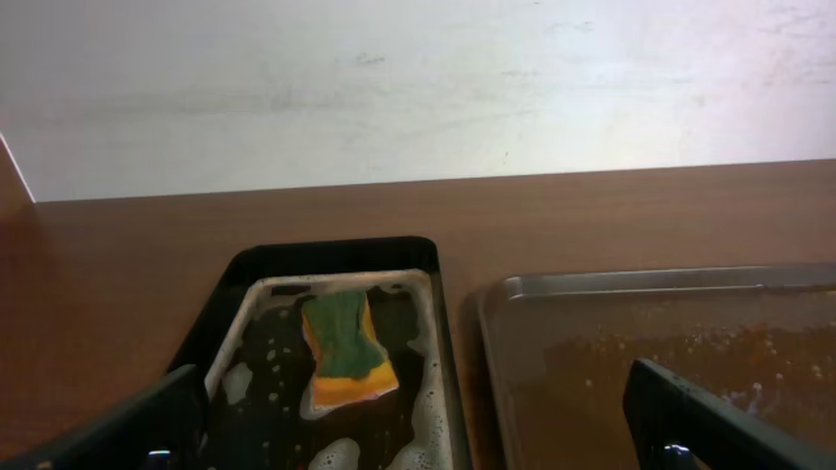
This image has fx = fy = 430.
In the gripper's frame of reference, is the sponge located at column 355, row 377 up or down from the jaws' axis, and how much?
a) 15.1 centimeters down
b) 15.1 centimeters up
a
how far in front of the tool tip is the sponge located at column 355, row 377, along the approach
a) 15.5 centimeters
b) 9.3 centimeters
a
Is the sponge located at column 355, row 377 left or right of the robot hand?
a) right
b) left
b
